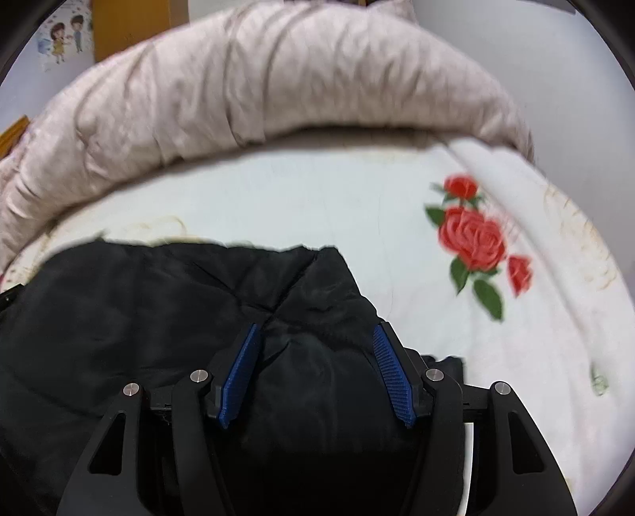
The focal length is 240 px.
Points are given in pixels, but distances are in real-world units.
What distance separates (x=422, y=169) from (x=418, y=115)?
0.308 feet

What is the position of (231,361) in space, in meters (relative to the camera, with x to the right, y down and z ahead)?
(-0.032, 0.036, 0.085)

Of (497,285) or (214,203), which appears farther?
(214,203)

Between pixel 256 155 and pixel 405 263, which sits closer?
pixel 405 263

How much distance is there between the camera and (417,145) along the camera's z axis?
337 mm

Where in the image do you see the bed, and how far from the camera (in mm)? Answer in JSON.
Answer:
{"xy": [258, 87], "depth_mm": 264}

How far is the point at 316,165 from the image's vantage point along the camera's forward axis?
0.317 m

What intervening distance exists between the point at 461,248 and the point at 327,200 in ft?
0.513

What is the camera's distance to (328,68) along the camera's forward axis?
24.9 centimetres

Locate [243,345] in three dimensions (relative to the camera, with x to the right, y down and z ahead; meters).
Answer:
(-0.030, 0.033, 0.096)

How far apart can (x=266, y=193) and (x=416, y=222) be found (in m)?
0.177

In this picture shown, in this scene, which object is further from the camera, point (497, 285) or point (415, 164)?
point (415, 164)

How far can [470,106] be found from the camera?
0.253 metres

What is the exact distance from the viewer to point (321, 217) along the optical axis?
25.4 centimetres

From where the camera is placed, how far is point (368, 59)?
0.237 m

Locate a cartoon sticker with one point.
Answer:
[64, 35]

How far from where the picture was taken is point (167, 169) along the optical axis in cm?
34.0

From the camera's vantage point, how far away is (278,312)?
0.137 m

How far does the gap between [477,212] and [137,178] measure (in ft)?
1.734

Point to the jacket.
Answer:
[118, 301]
